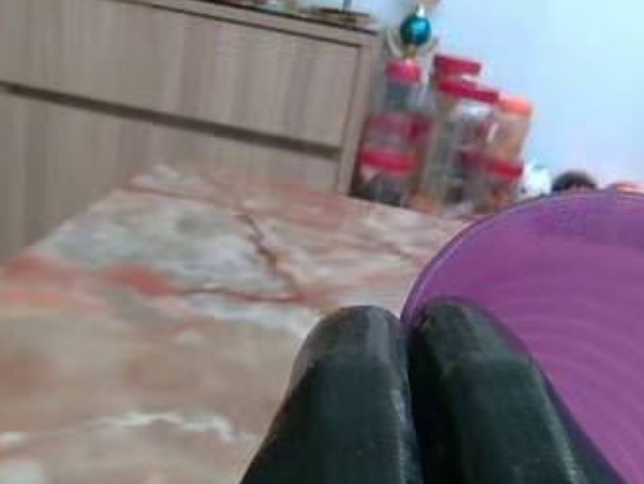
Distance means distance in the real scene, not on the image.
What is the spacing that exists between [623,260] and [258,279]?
1.612 ft

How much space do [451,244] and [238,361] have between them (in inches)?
14.35

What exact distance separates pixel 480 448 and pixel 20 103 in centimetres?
125.6

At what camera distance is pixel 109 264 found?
1.901 feet

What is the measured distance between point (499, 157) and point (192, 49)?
0.608 metres

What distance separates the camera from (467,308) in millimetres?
93

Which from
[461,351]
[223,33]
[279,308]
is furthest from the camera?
[223,33]

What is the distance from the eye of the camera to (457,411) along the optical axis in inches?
2.78

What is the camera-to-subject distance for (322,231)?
0.773 metres

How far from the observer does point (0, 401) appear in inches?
15.32

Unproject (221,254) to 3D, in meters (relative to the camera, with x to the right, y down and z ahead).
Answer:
(-0.082, 0.011, 0.647)

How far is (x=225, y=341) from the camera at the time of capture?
0.496m

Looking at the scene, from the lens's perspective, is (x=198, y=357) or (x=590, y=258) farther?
(x=198, y=357)

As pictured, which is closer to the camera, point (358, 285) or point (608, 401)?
point (608, 401)

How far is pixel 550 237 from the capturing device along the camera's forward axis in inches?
4.99

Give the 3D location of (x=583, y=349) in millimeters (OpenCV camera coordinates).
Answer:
(45, 18, 133)

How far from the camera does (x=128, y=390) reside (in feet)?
1.376

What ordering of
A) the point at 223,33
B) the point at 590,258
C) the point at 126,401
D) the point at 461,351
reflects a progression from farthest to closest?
the point at 223,33 > the point at 126,401 > the point at 590,258 > the point at 461,351

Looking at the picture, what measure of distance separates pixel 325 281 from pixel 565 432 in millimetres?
568

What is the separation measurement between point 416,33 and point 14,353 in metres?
1.112

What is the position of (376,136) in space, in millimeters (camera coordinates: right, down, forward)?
(93, -180, 1370)

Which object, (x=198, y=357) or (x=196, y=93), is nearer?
(x=198, y=357)

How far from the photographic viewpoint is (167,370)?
447 mm
